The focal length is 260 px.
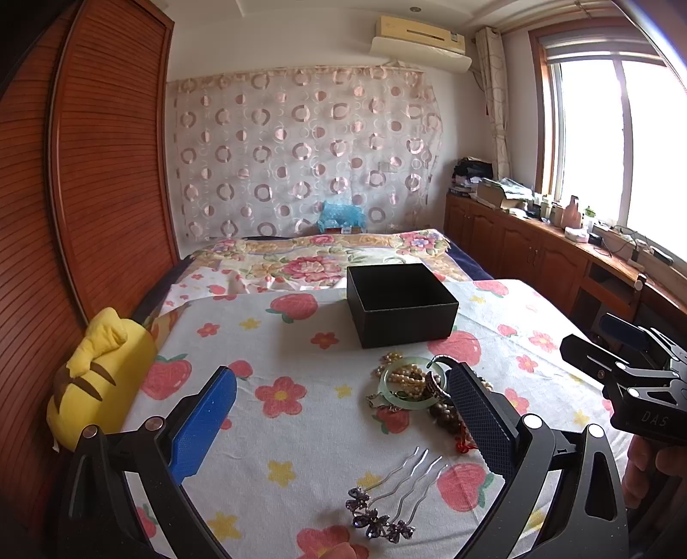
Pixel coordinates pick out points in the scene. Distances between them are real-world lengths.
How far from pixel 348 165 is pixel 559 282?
5.715 feet

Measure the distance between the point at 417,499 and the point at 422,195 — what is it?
229.4cm

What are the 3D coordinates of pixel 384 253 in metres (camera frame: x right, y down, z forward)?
(0.218, -0.206, 1.360)

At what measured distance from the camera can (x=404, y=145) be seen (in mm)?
1901

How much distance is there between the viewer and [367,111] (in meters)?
1.745

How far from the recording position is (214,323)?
0.367 meters

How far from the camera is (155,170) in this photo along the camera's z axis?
89.9 centimetres

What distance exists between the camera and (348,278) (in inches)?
15.59

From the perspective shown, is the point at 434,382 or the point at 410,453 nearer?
the point at 410,453

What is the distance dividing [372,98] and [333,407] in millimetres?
2220

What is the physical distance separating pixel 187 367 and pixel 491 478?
0.357m

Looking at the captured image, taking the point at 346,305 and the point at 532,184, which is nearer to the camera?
the point at 346,305

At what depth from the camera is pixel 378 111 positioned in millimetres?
1752

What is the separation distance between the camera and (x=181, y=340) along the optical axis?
32.9cm

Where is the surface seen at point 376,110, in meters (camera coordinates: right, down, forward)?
(0.266, -1.461, 1.745)

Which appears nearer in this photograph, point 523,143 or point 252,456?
point 252,456

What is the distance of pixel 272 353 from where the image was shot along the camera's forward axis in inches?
12.50

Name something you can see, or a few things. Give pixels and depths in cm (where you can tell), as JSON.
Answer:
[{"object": "wooden wardrobe", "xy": [107, 172]}, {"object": "silver hair comb", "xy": [395, 495], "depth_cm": 16.4}, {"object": "yellow plush", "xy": [99, 379]}]
